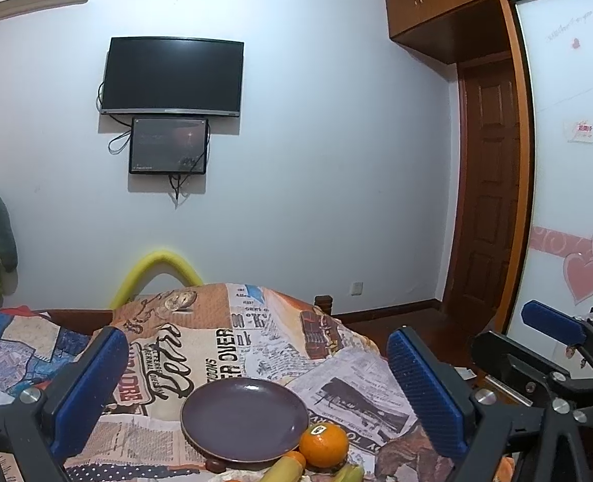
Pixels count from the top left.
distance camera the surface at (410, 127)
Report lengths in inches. It's 81.2 in away.
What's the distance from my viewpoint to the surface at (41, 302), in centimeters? Close to 132.5 cm.
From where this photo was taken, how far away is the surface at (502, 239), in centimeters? Around 187.0 cm.
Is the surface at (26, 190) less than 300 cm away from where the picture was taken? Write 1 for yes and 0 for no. 1
